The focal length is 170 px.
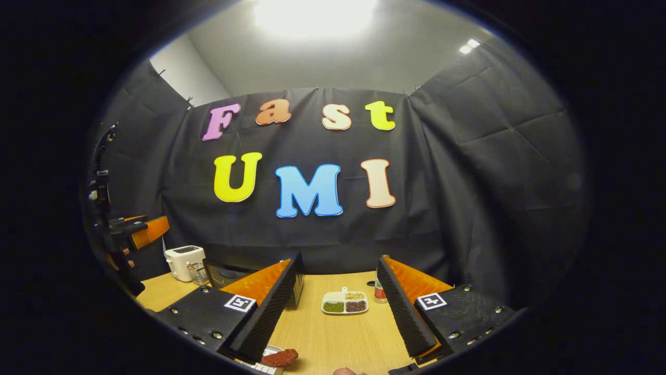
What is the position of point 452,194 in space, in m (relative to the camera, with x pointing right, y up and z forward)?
(0.606, -0.015, 0.708)

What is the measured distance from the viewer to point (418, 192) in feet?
2.743

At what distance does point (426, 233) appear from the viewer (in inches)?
30.91

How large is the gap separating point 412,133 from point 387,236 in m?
0.733

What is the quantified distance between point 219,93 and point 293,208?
92.88 inches

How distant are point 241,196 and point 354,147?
68.4 cm

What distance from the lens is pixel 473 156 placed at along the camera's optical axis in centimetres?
58.3

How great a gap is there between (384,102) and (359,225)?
37.19 inches

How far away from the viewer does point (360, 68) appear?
150.8cm

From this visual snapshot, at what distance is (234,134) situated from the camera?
2.809 ft

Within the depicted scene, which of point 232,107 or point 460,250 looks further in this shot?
point 232,107

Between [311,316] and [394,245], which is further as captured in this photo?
[394,245]

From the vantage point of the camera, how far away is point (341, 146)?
87.2 centimetres

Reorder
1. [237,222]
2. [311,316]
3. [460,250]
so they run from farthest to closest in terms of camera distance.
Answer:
[237,222], [460,250], [311,316]

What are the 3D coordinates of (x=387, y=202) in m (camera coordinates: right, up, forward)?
(0.267, -0.063, 0.818)

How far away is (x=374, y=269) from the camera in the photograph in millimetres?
750

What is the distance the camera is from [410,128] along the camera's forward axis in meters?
0.940

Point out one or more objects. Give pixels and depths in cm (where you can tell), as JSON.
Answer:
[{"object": "white plate", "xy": [263, 365]}, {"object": "white toaster", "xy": [184, 262]}, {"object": "oven", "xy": [223, 273], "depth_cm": 39.5}]
